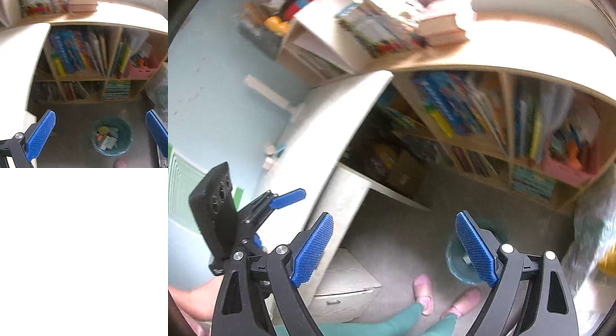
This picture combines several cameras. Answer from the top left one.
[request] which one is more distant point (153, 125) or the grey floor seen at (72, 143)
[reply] the grey floor seen at (72, 143)
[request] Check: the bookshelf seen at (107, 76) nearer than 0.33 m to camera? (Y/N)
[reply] N
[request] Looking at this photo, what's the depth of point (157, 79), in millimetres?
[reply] around 685 mm
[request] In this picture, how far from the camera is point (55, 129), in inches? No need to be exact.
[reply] around 34 in
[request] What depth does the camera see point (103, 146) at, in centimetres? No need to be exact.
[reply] around 72 cm
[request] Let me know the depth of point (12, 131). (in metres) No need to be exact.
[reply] around 0.16 m
